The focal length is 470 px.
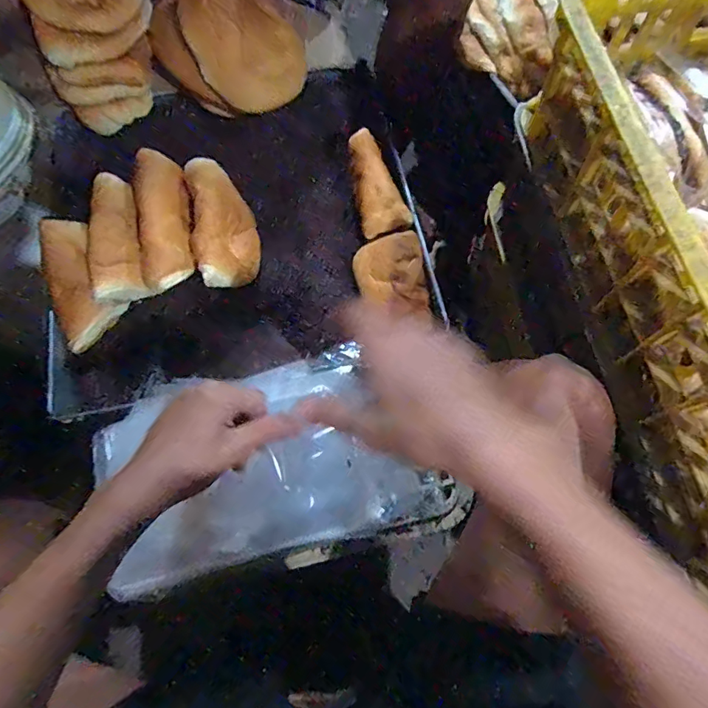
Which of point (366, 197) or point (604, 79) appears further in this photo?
point (366, 197)

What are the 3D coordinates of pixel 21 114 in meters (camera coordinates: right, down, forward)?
(-0.352, -0.254, 0.502)

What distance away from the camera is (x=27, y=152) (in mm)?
543

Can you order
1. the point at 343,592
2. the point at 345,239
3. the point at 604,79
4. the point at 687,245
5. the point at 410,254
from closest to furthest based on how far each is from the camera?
the point at 687,245 → the point at 604,79 → the point at 343,592 → the point at 410,254 → the point at 345,239

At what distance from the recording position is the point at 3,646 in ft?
0.982

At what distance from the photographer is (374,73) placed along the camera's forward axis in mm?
677

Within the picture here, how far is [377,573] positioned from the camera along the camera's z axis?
0.499 meters

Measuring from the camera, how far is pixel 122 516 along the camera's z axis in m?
0.331

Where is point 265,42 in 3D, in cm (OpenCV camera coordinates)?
(-11.3, -39.9, 59.0)

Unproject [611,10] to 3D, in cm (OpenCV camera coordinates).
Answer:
(21.5, -28.7, 37.4)

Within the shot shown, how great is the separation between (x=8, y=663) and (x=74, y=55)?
1.980 feet

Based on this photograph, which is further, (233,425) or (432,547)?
(432,547)

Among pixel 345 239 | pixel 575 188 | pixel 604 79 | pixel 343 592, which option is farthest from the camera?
pixel 345 239

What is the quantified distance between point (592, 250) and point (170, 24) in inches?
21.15

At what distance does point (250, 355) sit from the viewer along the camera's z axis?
58.9cm

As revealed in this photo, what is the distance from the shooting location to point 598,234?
0.372 meters

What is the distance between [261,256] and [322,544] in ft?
1.080

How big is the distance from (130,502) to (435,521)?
1.042 ft

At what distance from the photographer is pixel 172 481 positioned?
1.129ft

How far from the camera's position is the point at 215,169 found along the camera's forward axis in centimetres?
51.7

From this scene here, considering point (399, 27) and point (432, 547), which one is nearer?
point (432, 547)

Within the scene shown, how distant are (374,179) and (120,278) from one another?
30.4 cm

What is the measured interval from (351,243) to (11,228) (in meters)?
0.398
